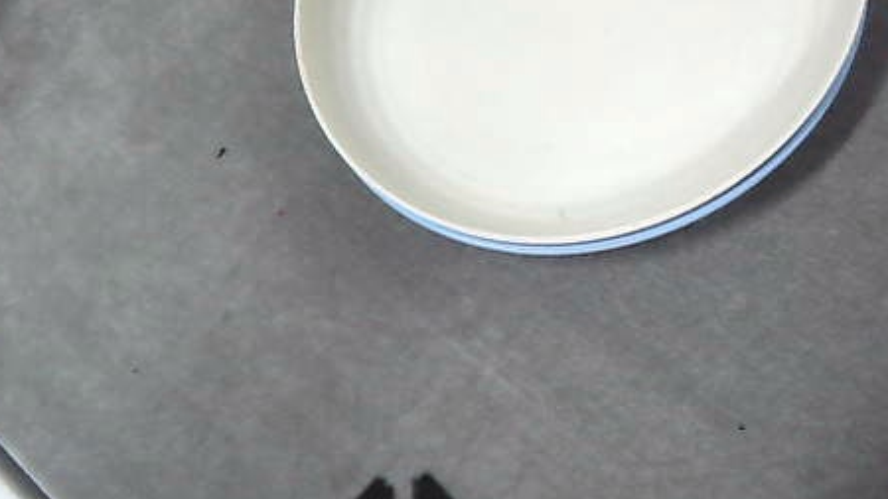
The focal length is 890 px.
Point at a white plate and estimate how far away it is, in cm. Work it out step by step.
Position in the image: (573, 30)
Edges: (296, 37), (857, 37)
Apparent size = 857 - 296 = 561 px
Actual size ≈ 20.0 cm
Distance = focal length × actual size / apparent size = 890 × 20.0 / 561 = 31.7 cm
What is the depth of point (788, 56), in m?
0.30
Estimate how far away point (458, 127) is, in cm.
34.2
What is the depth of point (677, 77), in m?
0.32
